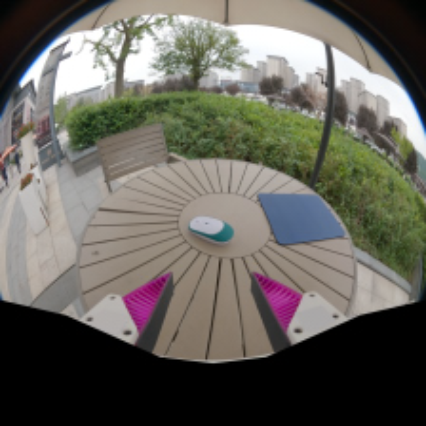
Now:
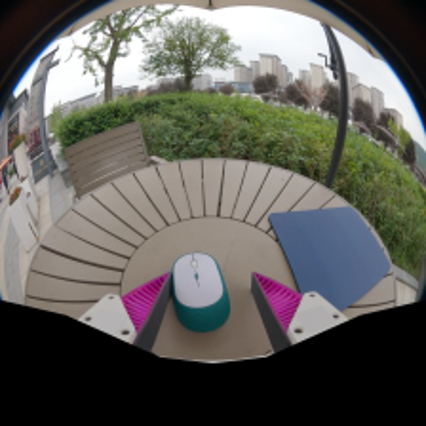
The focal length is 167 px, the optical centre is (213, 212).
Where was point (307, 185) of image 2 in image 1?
[286, 180]
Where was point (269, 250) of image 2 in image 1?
[256, 209]
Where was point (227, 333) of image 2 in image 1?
[235, 241]
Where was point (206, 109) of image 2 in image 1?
[213, 111]
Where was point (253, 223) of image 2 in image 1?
[248, 197]
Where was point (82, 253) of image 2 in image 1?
[145, 209]
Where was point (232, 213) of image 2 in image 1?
[237, 192]
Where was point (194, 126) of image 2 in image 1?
[202, 127]
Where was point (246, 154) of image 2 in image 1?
[247, 155]
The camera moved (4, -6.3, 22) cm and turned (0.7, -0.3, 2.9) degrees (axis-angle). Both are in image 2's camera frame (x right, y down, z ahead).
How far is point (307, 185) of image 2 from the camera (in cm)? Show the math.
Match in image 1: (286, 180)
Lens distortion: too large to triangulate
Depth: about 38.7 cm
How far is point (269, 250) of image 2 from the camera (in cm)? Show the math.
Match in image 1: (256, 209)
Lens distortion: small
With the camera's turn undone = (256, 209) rotated by (-0.7, 0.3, -2.9) degrees = (257, 209)
Parallax in y = 209 - 250 = -41 px
Pixels from centre = 209 - 212 = -3 px
Depth = (focal length * move down - pixels from centre * move ahead) / parallax = (167 * (-6.3) - (-3) * 22) / (-41) = (-1052.1 - (-66)) / (-41) = -986.1 / (-41) = 24.1 cm
